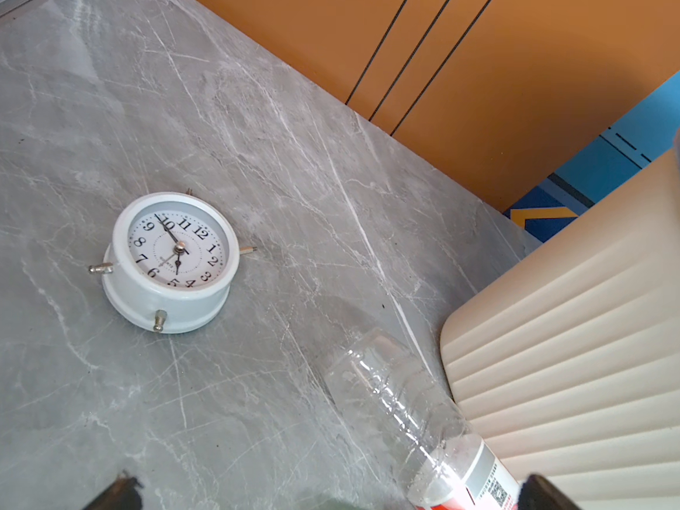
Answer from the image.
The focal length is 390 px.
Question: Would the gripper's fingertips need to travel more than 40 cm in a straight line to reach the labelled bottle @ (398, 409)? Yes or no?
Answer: no

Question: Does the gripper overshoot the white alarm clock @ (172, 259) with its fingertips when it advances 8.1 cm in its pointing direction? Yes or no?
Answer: no

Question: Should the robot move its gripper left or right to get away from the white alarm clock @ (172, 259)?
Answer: right

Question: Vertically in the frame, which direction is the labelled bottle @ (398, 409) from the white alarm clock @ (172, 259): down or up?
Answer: down

